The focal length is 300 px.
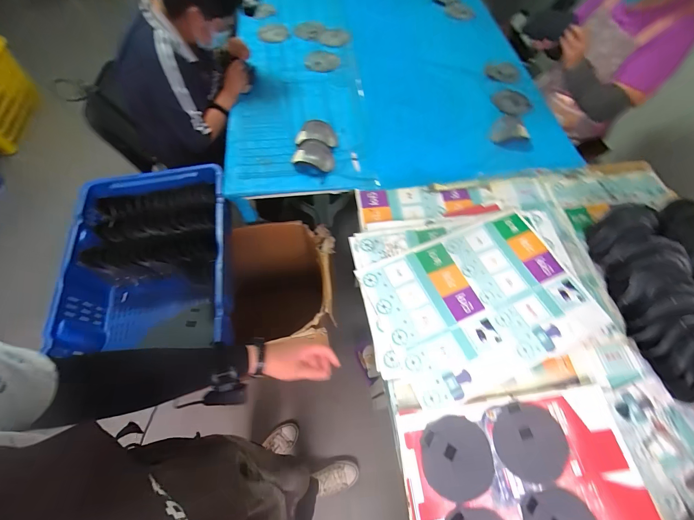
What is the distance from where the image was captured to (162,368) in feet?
1.567

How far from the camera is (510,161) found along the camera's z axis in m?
1.162

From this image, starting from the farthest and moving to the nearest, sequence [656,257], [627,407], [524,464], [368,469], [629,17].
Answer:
[368,469]
[629,17]
[656,257]
[627,407]
[524,464]

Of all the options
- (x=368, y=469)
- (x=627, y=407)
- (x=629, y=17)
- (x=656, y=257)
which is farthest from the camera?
(x=368, y=469)

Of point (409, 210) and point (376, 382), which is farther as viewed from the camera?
point (376, 382)

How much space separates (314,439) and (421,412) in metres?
1.476

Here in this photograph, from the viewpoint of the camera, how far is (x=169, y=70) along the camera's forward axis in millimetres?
1027

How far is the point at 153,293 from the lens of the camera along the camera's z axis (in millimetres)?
995

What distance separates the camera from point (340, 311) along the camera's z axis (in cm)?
186.0

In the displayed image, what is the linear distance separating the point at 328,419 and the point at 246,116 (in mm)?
1745

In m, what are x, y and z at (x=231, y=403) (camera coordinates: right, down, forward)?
(-0.202, 0.251, 0.528)

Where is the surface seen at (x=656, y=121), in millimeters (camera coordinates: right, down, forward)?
(1439, -645, 1402)

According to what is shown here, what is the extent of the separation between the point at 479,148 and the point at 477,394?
908 mm

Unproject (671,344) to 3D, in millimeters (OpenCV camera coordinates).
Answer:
(736, 191, 683)

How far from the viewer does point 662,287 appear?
71.4 centimetres

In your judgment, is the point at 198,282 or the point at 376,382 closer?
the point at 198,282

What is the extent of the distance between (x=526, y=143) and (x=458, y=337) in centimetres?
84.6

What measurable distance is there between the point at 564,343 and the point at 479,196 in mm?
479

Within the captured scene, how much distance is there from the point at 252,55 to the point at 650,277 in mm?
1583

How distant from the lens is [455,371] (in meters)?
0.709

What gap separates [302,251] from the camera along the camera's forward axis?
4.031 feet

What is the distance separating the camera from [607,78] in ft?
4.032
